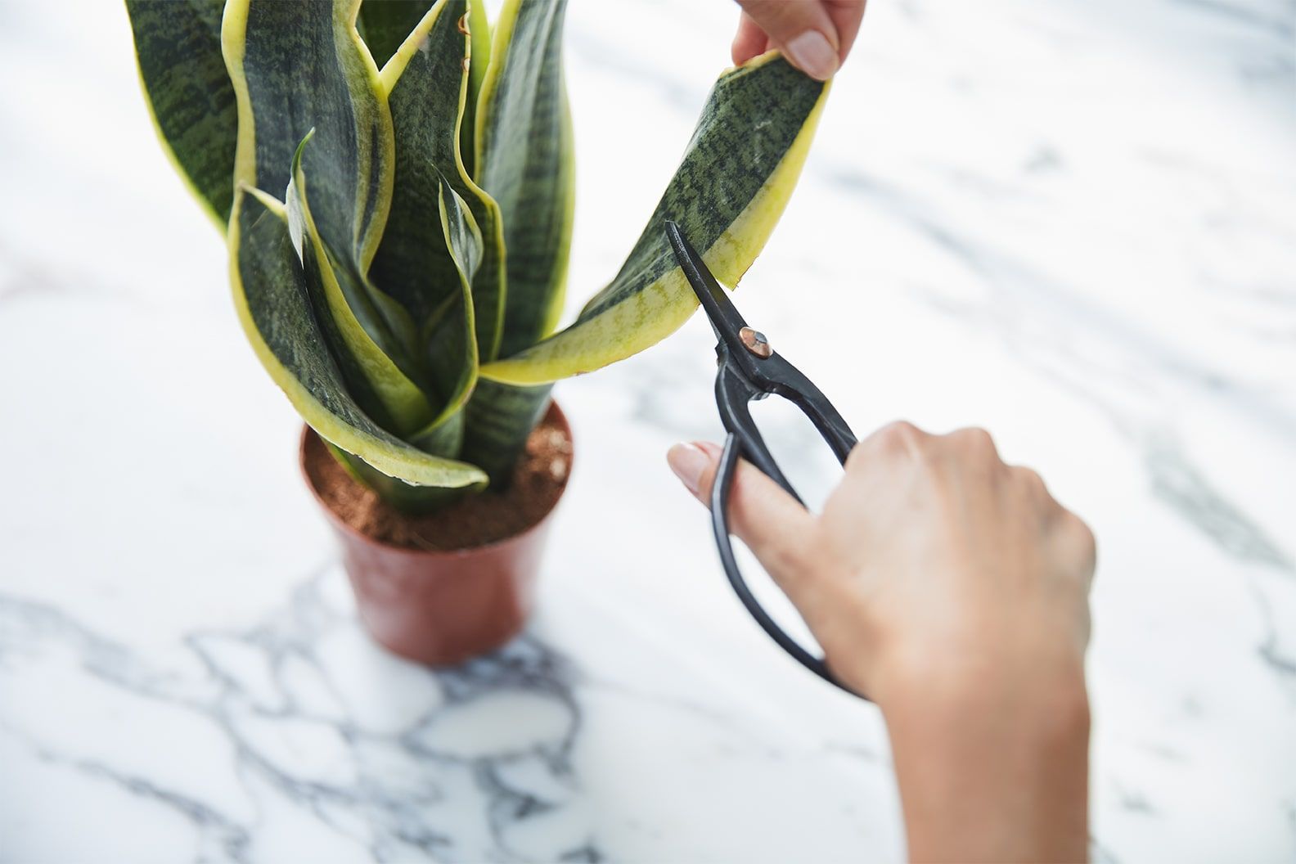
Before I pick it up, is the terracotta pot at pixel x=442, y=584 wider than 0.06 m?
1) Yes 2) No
1

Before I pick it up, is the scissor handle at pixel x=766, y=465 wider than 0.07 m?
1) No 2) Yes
1

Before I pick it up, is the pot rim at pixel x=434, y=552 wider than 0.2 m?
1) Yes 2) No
2

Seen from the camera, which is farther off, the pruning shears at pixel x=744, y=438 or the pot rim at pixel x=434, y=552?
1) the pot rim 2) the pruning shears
1

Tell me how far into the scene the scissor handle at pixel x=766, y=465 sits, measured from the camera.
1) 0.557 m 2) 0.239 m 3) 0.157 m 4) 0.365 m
1

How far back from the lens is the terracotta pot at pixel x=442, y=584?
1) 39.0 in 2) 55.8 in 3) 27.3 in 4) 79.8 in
3

